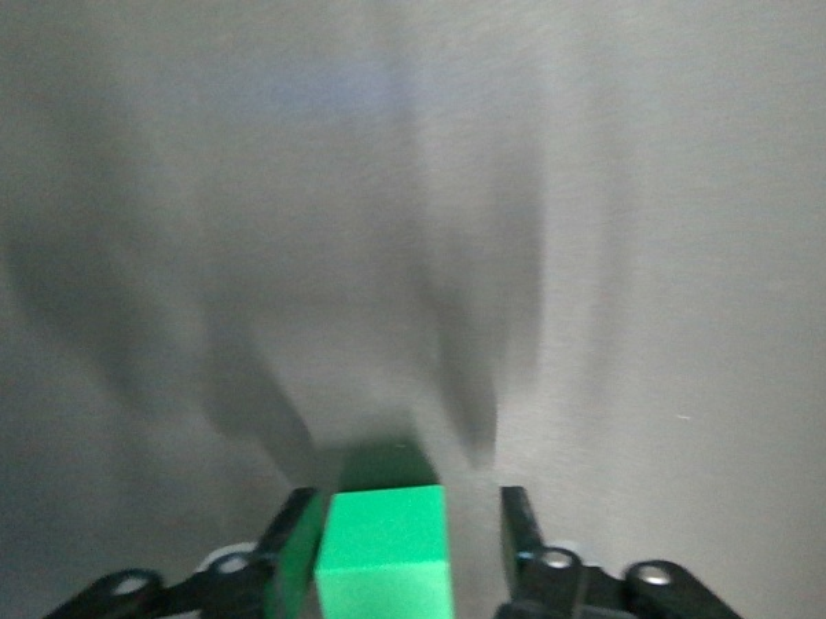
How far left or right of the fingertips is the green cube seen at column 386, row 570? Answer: left 0.004m
